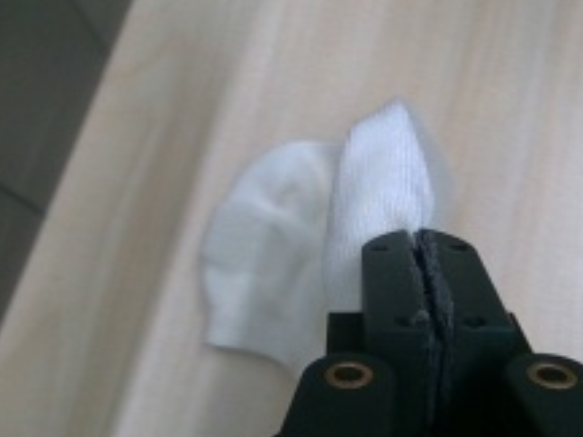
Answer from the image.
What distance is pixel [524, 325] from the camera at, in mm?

170 mm

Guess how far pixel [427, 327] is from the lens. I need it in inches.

3.1 in

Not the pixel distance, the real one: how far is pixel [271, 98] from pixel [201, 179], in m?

0.036 m

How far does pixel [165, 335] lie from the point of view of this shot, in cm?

18.3 cm

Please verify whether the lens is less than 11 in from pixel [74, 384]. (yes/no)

Yes

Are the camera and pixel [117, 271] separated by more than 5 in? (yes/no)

Yes

